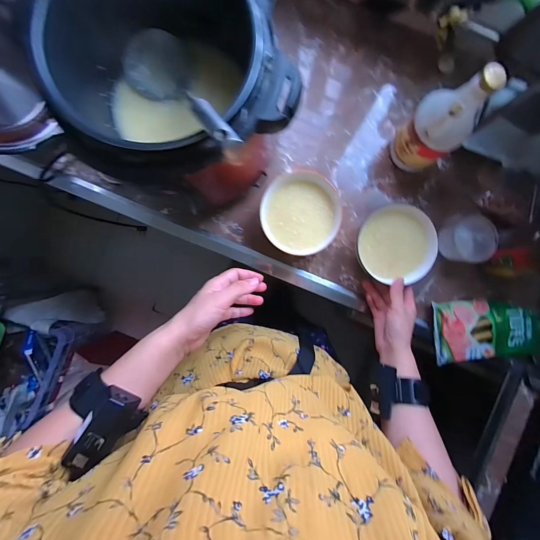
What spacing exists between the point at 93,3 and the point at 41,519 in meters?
0.509

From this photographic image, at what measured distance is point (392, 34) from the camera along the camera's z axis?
52.7cm

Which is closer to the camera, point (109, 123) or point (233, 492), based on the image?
point (233, 492)

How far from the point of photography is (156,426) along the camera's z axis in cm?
25.3

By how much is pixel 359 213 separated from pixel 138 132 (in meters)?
0.401

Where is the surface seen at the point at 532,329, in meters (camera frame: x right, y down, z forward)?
(0.490, 0.110, 0.500)

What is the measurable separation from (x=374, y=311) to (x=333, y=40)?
20.74 inches

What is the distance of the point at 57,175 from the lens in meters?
0.564

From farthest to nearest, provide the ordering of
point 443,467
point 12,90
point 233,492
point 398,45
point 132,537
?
point 398,45 > point 12,90 > point 443,467 > point 233,492 > point 132,537

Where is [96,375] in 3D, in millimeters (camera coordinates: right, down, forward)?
(-178, 109, 309)

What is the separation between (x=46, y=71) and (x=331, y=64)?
45.8cm

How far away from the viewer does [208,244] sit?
1.844 ft

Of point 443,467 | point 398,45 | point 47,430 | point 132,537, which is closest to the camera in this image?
point 132,537

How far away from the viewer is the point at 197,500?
17.7 centimetres

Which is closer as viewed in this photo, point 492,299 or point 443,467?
point 443,467

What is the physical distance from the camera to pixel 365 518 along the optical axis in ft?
0.636

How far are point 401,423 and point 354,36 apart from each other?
68.3 centimetres

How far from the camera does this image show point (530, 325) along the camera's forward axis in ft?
1.641

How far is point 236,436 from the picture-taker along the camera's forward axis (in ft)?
0.746

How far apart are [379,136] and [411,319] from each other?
1.145 feet

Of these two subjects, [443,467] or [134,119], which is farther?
[134,119]

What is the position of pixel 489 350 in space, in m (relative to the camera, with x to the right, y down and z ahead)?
(0.411, 0.148, 0.506)

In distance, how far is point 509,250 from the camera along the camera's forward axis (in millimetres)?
466
